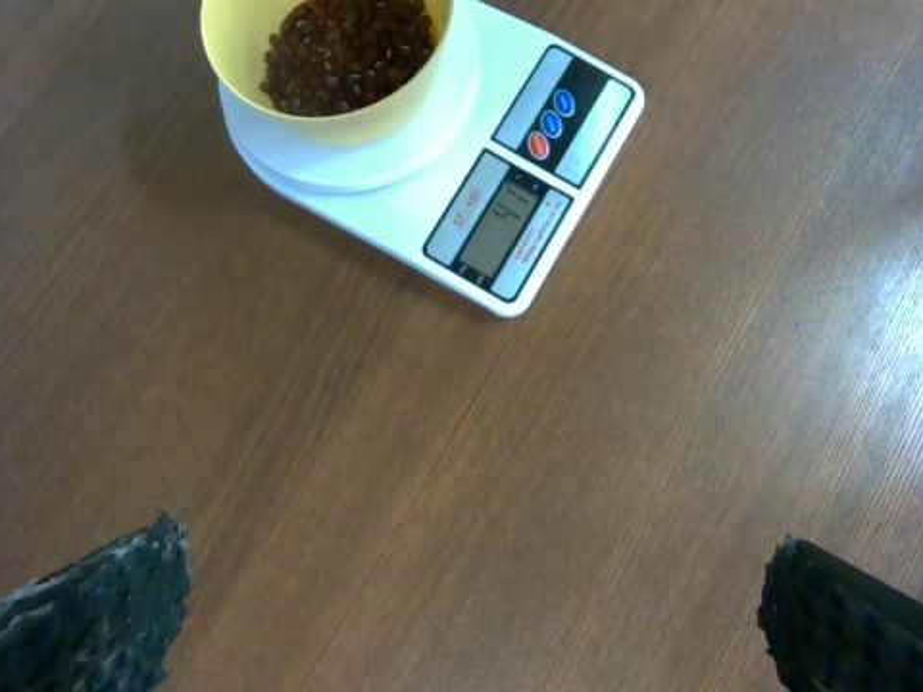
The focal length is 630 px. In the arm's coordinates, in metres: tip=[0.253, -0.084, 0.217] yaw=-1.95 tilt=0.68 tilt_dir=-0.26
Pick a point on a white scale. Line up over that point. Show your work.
White scale: at (466, 193)
Spot straight below the gripper: (524, 511)
Gap right in the image ≈ -0.030 m
Gap up in the image ≈ 0.164 m
Image right, in the arm's axes = (cos(yaw), sin(yaw)) = (cos(-1.95), sin(-1.95)) = (-0.370, -0.929)
Image up, in the arm's axes = (-sin(yaw), cos(yaw)) = (0.929, -0.370)
Move = gap right * image right + gap up * image up = -0.030 * (-0.370, -0.929) + 0.164 * (0.929, -0.370) = (0.163, -0.033) m
Goal = tip + move = (0.253, -0.084) + (0.163, -0.033) = (0.416, -0.117) m
Length of the move = sqrt(0.163^2 + (-0.033)^2) = 0.166 m
Lined up before moving (within 0.02 m)? 0.166 >= 0.02, so no
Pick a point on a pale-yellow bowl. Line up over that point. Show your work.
Pale-yellow bowl: at (235, 54)
Spot straight below the gripper: (524, 511)
Gap right in the image ≈ -0.140 m
Gap up in the image ≈ 0.218 m
Image right, in the arm's axes = (cos(yaw), sin(yaw)) = (cos(-1.95), sin(-1.95)) = (-0.370, -0.929)
Image up, in the arm's axes = (-sin(yaw), cos(yaw)) = (0.929, -0.370)
Move = gap right * image right + gap up * image up = -0.140 * (-0.370, -0.929) + 0.218 * (0.929, -0.370) = (0.254, 0.049) m
Goal = tip + move = (0.253, -0.084) + (0.254, 0.049) = (0.507, -0.035) m
Length of the move = sqrt(0.254^2 + 0.049^2) = 0.259 m
Lined up before moving (within 0.02 m)? 0.259 >= 0.02, so no
